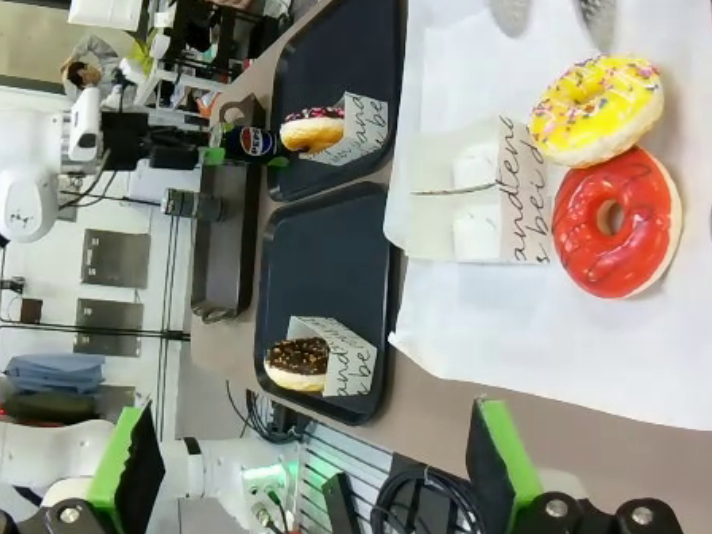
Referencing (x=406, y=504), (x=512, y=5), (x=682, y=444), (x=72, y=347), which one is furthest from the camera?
(x=72, y=347)

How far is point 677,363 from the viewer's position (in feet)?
0.945

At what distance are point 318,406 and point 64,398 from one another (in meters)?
2.693

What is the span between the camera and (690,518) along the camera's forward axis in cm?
28.5

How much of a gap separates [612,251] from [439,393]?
22.7 cm

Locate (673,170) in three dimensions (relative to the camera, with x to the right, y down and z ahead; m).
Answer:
(0.183, -0.053, 0.297)

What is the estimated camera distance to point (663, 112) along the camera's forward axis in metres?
0.302

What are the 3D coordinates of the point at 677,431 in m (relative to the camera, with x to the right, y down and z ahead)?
(0.195, 0.098, 0.303)

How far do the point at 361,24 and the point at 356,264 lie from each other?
0.845 feet

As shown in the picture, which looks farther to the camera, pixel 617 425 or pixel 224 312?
pixel 224 312

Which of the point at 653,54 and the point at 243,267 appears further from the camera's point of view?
the point at 243,267

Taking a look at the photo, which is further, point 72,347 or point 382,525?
point 72,347

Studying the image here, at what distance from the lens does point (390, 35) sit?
21.54 inches

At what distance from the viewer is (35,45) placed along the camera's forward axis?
9.258 ft

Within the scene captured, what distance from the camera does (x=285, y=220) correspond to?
2.361 feet

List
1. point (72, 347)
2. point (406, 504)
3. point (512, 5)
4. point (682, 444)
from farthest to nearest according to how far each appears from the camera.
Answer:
point (72, 347)
point (406, 504)
point (512, 5)
point (682, 444)

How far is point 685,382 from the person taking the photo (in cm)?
28.1

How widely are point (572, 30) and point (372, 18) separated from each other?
0.886 ft

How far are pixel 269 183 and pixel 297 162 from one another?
0.071 m

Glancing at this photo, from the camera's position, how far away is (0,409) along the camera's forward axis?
265.8 cm

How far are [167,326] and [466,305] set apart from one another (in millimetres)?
2834

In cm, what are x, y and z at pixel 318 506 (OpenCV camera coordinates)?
(-5.2, 37.7, 86.2)

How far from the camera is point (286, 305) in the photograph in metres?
0.709
